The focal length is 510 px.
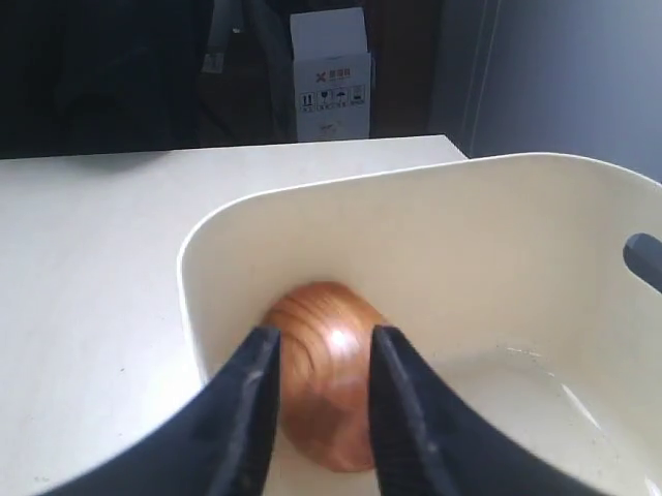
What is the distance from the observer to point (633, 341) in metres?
0.298

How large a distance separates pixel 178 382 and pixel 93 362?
6.1cm

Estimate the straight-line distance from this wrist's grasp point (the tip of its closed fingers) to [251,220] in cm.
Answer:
15.4

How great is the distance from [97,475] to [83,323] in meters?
0.342

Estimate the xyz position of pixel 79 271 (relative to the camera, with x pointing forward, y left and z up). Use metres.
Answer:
(0.415, 0.203, -0.037)

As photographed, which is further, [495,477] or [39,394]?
[39,394]

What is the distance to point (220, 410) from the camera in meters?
0.080

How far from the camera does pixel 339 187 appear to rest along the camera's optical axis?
0.935 feet

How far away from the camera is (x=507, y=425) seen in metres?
0.309

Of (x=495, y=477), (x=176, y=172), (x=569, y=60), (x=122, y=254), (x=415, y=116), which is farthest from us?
(x=415, y=116)

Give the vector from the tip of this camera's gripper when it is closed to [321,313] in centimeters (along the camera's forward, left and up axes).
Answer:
(15.5, 0.4, -1.6)

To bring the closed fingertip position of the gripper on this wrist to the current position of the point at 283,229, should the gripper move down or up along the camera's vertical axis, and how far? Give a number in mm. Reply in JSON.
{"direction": "up", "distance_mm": 30}

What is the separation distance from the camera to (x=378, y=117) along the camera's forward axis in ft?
5.141

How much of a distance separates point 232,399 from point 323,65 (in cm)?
131.0

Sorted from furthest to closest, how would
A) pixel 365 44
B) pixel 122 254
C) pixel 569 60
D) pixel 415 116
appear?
pixel 415 116 → pixel 365 44 → pixel 569 60 → pixel 122 254

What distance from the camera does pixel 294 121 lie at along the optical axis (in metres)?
1.414

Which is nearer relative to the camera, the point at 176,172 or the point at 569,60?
the point at 176,172

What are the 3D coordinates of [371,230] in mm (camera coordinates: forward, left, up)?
(307, -25, -3)

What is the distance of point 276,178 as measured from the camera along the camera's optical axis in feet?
1.832

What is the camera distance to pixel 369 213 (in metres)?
0.301

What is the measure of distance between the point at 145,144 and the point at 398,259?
0.389 m

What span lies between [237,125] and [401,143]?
1.144 metres

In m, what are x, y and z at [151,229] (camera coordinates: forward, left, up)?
(0.468, 0.163, -0.004)

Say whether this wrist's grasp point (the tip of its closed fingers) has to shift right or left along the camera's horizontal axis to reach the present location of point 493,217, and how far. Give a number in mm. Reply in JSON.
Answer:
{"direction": "right", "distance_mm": 106}

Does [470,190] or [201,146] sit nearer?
[470,190]

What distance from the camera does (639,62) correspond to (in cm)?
82.9

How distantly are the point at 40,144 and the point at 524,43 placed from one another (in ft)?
3.286
